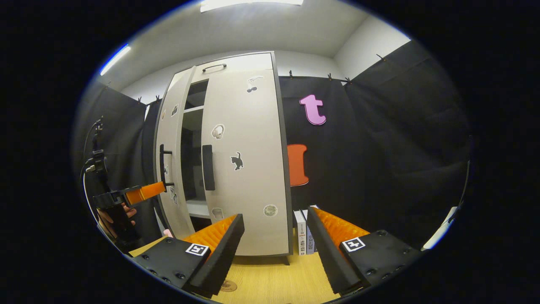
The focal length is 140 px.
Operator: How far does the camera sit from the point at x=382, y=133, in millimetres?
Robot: 652 mm
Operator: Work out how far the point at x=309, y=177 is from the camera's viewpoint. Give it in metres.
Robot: 0.84 m
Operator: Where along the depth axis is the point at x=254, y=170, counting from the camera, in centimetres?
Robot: 40 cm
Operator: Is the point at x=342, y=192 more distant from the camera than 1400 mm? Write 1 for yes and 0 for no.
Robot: 0
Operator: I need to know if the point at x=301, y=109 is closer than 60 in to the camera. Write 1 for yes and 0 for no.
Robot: 1
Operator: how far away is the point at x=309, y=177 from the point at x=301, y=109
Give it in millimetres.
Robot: 525 mm
